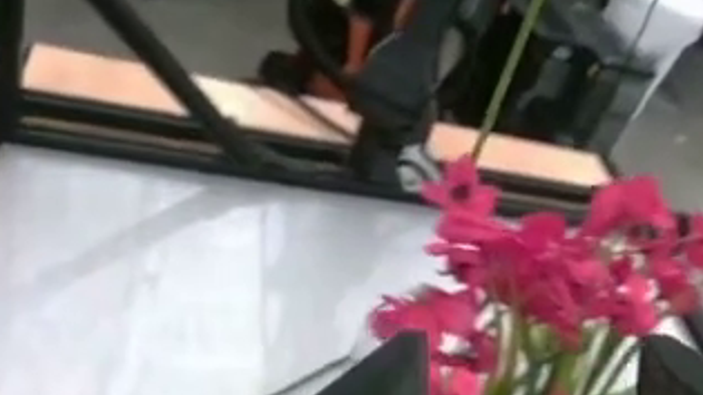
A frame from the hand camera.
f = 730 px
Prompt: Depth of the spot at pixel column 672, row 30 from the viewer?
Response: 2738 mm

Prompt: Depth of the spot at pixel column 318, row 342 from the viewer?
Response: 627 mm

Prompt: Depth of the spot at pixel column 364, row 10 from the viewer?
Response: 2220 mm

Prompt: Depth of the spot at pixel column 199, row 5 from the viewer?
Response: 2816 mm

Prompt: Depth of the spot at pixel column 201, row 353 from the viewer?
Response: 587 mm

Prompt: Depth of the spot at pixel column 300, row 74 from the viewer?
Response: 2441 mm

